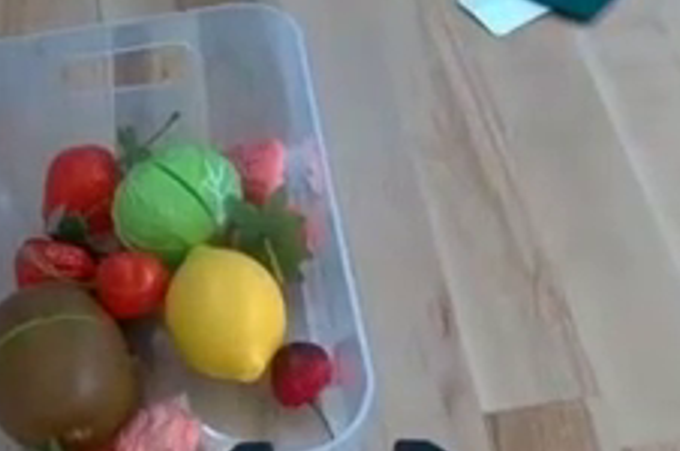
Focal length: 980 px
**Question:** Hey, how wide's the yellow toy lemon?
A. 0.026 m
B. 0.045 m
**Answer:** B.

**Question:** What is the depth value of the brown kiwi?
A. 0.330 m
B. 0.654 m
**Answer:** A.

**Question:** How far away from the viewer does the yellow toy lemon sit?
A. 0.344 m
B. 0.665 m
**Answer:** A.

